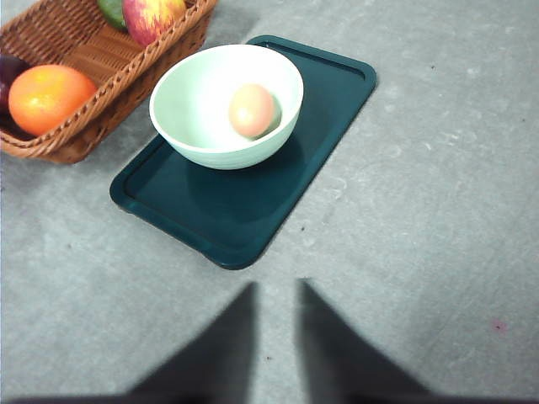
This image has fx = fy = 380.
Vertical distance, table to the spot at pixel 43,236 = 0 centimeters
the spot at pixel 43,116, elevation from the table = 6 centimeters
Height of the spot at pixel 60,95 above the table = 6 centimeters
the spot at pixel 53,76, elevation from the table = 7 centimeters
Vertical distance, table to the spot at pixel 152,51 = 6 centimeters
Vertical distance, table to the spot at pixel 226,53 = 5 centimeters
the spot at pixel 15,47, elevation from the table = 5 centimeters
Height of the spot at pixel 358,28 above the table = 0 centimeters
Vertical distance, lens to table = 29 centimeters
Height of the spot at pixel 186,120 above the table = 3 centimeters
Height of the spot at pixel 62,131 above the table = 6 centimeters
